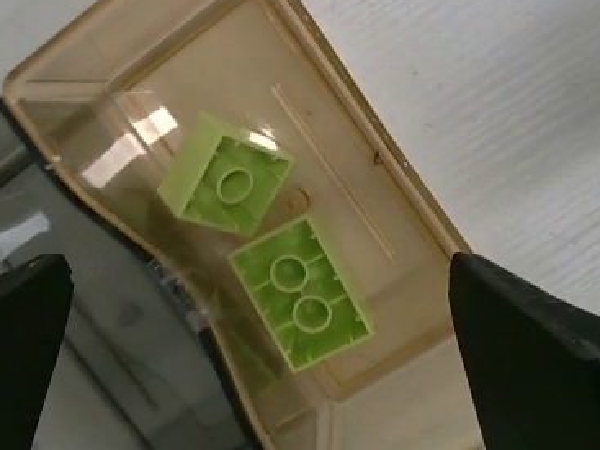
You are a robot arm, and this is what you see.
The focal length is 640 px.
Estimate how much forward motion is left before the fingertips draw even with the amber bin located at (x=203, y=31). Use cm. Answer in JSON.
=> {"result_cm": 10.6}
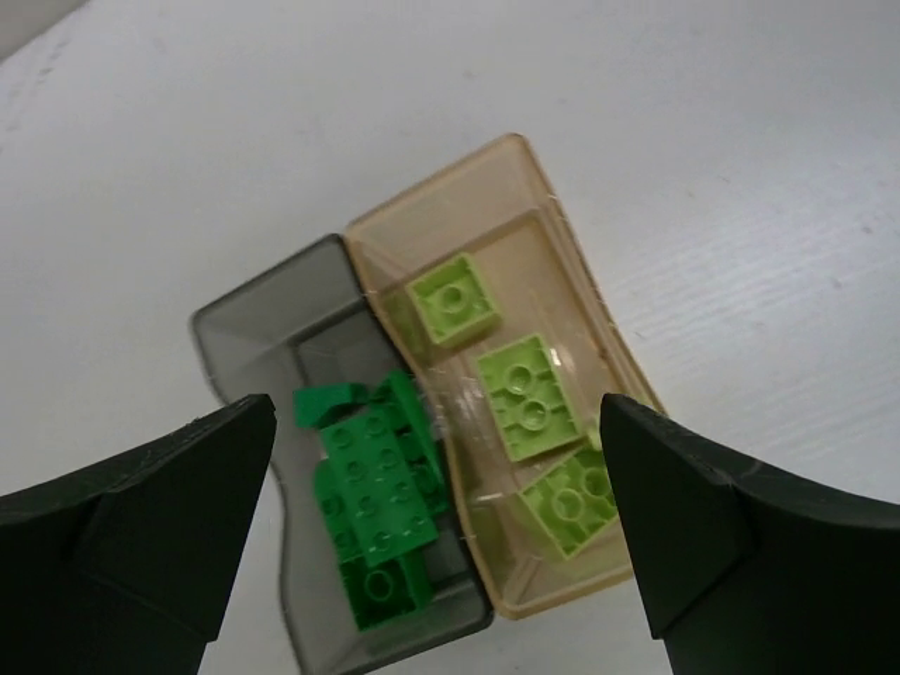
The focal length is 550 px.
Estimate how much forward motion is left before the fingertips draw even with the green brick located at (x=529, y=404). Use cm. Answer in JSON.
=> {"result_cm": 4.6}
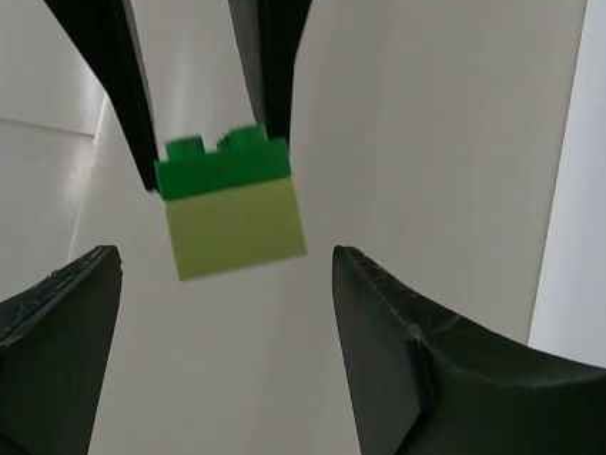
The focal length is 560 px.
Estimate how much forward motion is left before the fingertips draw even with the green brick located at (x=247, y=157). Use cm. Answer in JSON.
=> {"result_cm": 1.2}
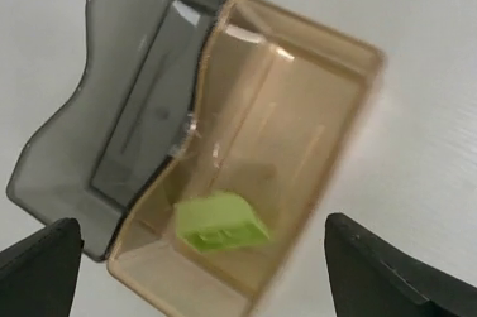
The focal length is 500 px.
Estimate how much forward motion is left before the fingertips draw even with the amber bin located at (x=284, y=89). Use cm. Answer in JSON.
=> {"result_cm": 14.0}
